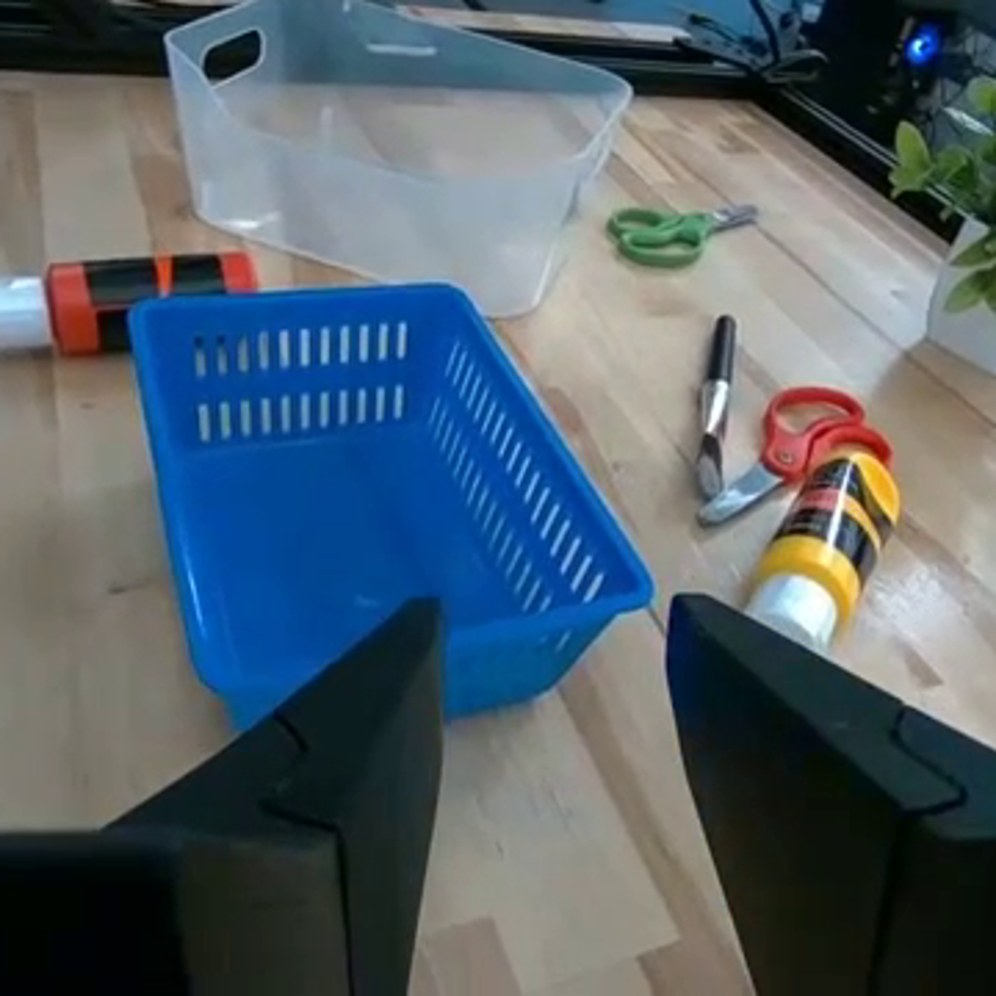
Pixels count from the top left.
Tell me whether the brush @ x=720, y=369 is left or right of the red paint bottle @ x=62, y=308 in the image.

right

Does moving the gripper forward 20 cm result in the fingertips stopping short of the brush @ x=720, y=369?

yes

